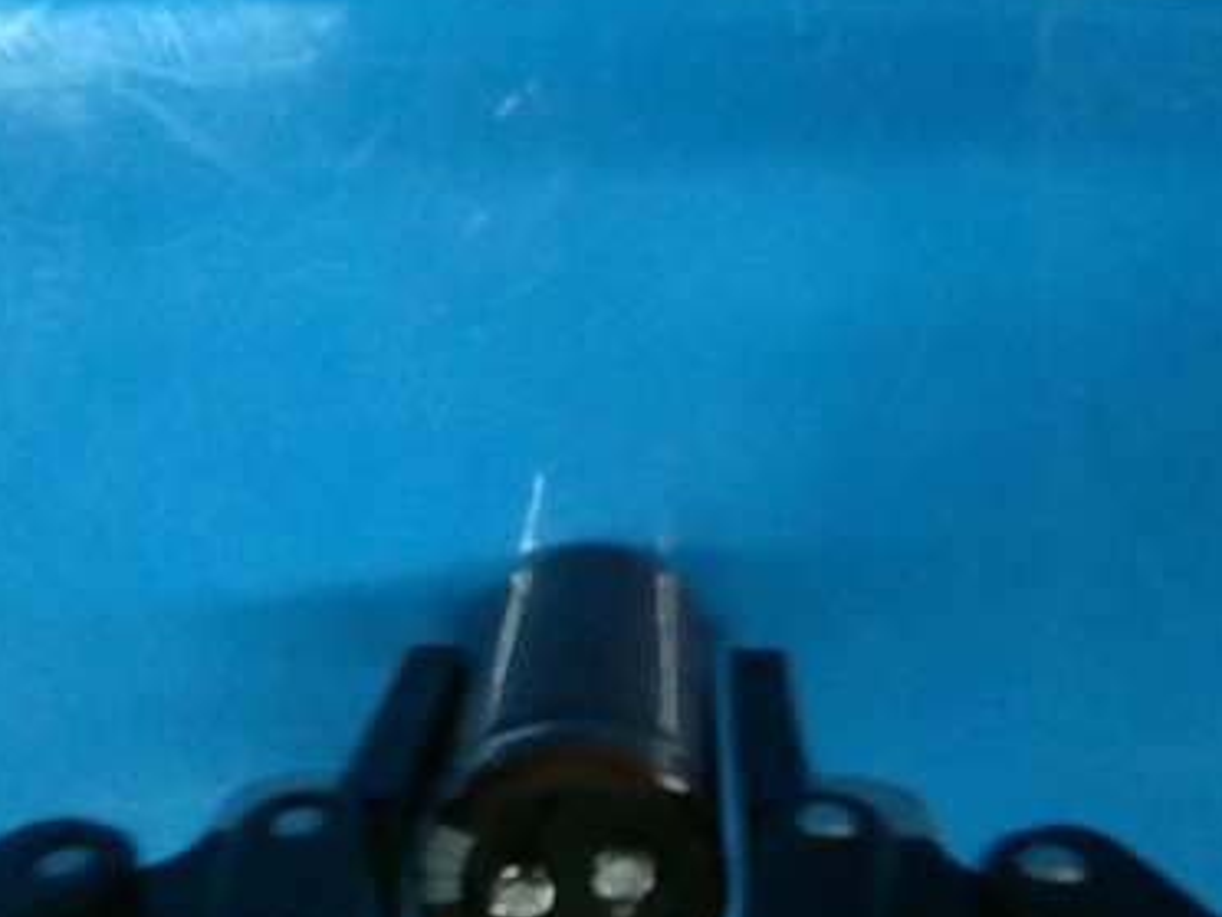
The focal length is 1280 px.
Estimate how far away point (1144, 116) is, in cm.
15.0
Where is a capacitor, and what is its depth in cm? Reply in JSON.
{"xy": [573, 856], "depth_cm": 12.0}
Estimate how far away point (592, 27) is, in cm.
14.6
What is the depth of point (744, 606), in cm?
16.3
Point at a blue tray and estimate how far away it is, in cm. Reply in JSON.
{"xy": [1069, 188], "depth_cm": 15.2}
